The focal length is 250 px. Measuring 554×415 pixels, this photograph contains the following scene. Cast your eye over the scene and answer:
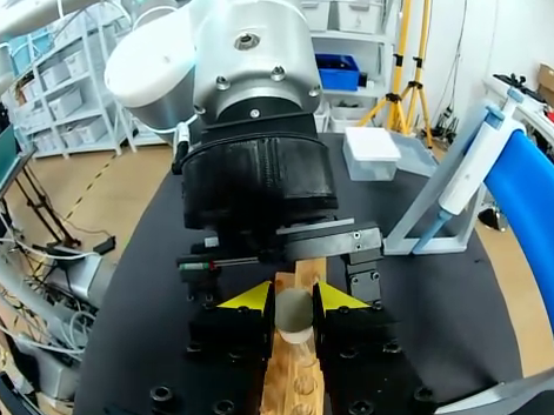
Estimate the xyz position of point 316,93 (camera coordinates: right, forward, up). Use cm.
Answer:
(2.8, 16.3, 8.1)

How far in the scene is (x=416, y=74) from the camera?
56.94 inches

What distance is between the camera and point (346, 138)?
52.7 cm

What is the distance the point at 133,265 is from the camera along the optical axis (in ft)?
1.290

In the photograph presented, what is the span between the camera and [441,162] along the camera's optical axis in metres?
0.255

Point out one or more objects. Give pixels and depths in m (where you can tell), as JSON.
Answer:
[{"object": "white stopper", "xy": [293, 316]}, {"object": "pipette", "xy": [466, 172], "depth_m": 0.187}]

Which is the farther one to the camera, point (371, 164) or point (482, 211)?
point (482, 211)

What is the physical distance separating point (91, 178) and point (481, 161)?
2.757 m

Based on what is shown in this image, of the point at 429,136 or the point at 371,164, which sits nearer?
the point at 371,164

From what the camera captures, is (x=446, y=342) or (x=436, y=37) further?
(x=436, y=37)

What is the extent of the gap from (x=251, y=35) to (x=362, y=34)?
159.1 centimetres

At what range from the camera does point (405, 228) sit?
1.092 feet

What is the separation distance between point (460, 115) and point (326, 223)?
2830 mm

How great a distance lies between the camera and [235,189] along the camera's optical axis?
0.082 metres

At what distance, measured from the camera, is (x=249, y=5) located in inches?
5.42

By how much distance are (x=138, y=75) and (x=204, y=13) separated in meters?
0.080

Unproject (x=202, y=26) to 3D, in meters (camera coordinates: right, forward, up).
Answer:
(-0.063, 0.154, 0.144)

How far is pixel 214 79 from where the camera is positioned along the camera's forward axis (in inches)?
5.41
